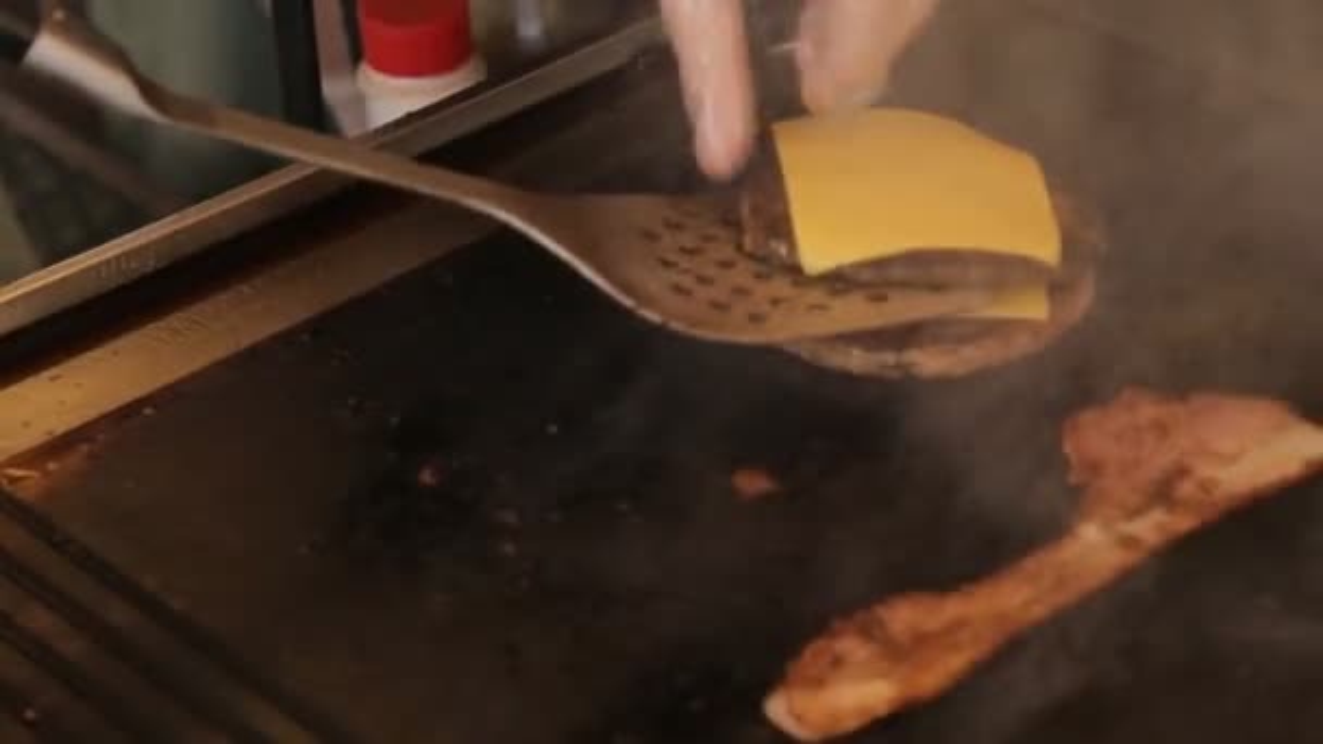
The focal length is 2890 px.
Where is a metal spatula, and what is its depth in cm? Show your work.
Location: (573, 227)
Edge pixels: (31, 51), (978, 305)
Span in pixels = √((978 − 31)² + (305 − 51)²) = 980 px
Real span ≈ 29.5 cm
Depth = focal length × real span / span in pixels = 2890 × 29.5 / 980 = 87.0 cm
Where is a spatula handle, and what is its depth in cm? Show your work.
Location: (242, 129)
Edge pixels: (29, 51), (516, 220)
Span in pixels = √((516 − 29)² + (220 − 51)²) = 515 px
Real span ≈ 14.7 cm
Depth = focal length × real span / span in pixels = 2890 × 14.7 / 515 = 82.5 cm
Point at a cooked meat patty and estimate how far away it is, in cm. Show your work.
Location: (936, 273)
Edge pixels: (745, 246), (1084, 312)
Span in pixels = √((1084 − 745)² + (312 − 246)²) = 345 px
Real span ≈ 10.5 cm
Depth = focal length × real span / span in pixels = 2890 × 10.5 / 345 = 88.0 cm
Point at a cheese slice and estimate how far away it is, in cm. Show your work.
Location: (912, 194)
Edge pixels: (780, 159), (1058, 229)
Span in pixels = √((1058 − 780)² + (229 − 159)²) = 287 px
Real span ≈ 8.8 cm
Depth = focal length × real span / span in pixels = 2890 × 8.8 / 287 = 88.6 cm
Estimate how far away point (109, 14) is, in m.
1.034
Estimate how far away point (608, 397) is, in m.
0.863
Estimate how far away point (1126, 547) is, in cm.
82.4
